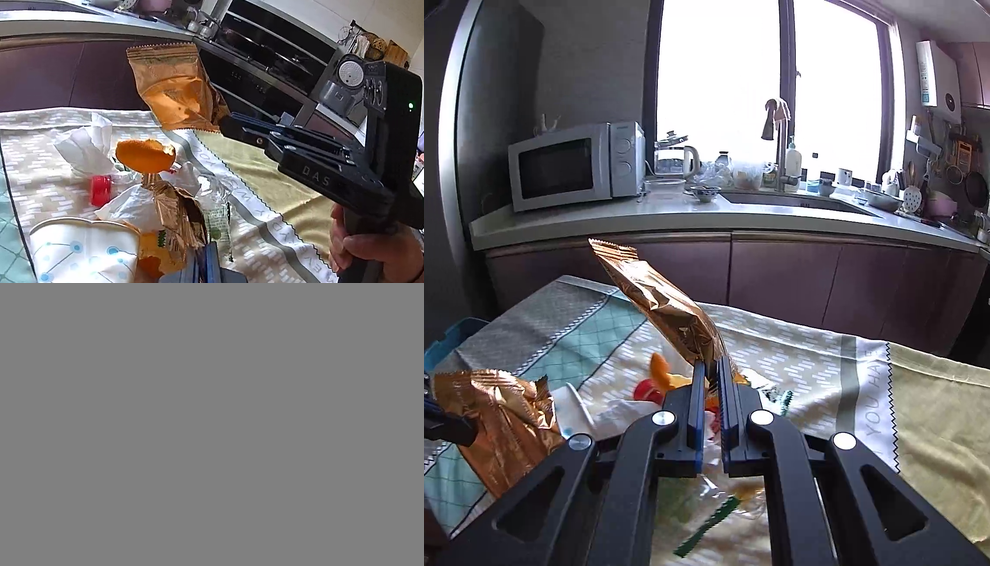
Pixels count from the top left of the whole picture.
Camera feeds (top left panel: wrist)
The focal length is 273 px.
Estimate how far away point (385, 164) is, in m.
0.151
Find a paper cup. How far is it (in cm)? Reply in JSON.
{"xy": [85, 267], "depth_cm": 16.6}
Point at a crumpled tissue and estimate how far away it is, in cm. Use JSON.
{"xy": [87, 148], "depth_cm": 26.9}
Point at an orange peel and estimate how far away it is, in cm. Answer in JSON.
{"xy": [144, 156], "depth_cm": 24.4}
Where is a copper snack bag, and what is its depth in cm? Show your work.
Pixel: (173, 90)
Endpoints: (146, 104), (206, 73)
Span in the image = sqrt((206 - 146)^2 + (104 - 73)^2) = 68 px
Real span ≈ 5.1 cm
Distance = focal length * real span / span in the image = 273 * 5.1 / 68 = 20.5 cm
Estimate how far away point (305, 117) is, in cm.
164.0
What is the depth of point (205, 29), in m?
1.843
